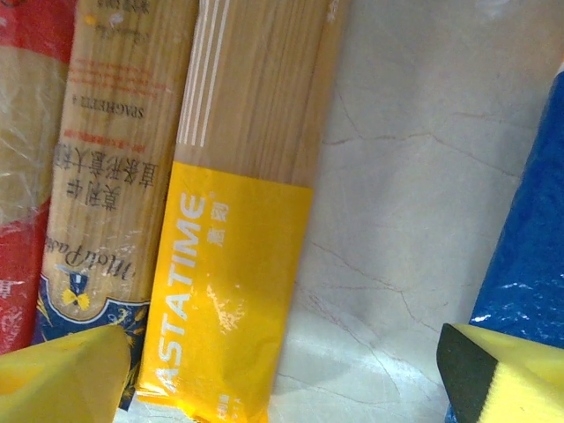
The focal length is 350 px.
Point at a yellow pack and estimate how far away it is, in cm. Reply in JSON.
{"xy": [233, 229], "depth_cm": 18.0}
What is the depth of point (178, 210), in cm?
18.9
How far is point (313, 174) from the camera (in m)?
0.188
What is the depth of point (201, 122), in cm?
18.0
